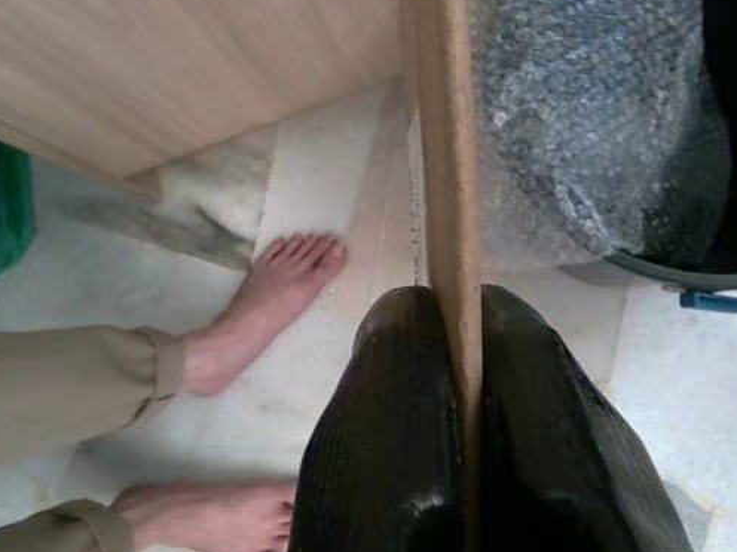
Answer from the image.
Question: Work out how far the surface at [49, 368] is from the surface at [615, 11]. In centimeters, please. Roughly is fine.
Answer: around 50 cm

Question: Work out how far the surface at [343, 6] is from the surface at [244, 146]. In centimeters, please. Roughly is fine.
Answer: around 30 cm

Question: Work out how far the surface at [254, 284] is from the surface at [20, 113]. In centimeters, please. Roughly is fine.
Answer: around 28 cm

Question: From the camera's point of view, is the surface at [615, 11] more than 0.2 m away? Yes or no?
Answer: yes

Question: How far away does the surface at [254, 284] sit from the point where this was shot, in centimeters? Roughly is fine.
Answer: around 69 cm

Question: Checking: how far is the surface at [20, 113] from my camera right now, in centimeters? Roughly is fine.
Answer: around 50 cm

